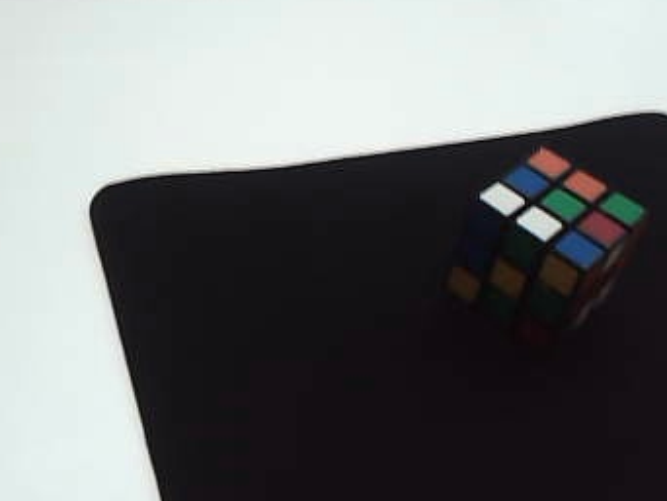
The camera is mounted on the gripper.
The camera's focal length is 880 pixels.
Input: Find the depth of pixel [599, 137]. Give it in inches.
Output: 20.8 in
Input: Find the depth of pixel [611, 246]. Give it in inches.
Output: 14.8 in
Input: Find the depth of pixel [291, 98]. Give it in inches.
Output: 20.3 in
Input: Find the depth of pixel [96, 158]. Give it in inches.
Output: 17.9 in
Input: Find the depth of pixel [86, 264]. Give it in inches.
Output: 15.9 in
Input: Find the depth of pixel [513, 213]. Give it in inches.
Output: 15.0 in
